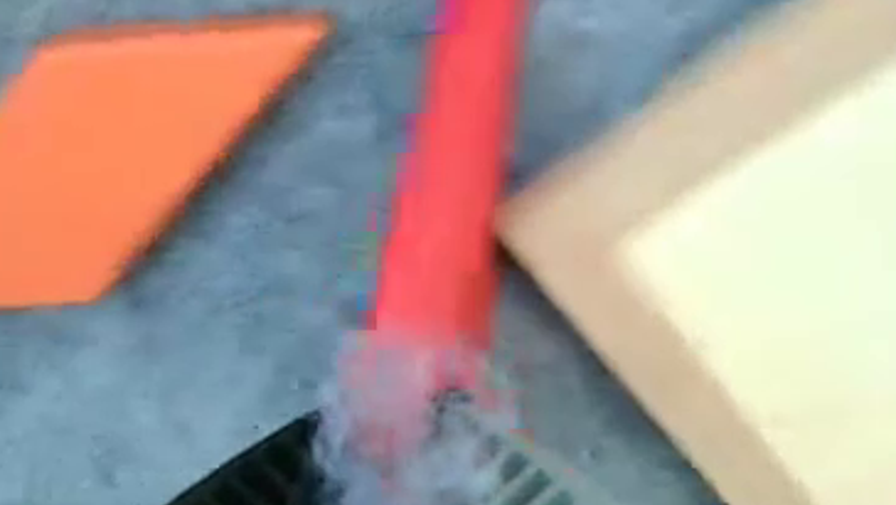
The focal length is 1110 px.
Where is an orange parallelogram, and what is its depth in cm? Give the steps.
Pixel: (107, 134)
Edge pixels: (4, 93), (163, 228)
Apparent size = √((163 - 4)² + (228 - 93)²) = 209 px
True size ≈ 2.4 cm
Distance from the camera = focal length × true size / apparent size = 1110 × 2.4 / 209 = 12.7 cm
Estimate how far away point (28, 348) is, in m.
0.16
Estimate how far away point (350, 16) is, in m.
0.14
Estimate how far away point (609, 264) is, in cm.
14.4
